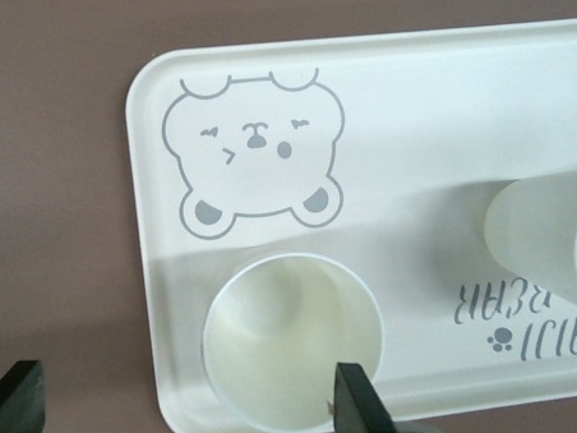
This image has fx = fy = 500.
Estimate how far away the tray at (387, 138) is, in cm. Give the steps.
Real size ≈ 22.2 cm
Edge pixels: (372, 36), (403, 419)
Size in the image = √((403 - 372)² + (419 - 36)²) = 384 px
Depth = focal length · real size / size in the image = 500 · 22.2 / 384 = 28.9 cm
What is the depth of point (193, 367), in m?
0.282
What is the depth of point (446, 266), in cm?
29.4
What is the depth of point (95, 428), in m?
0.284
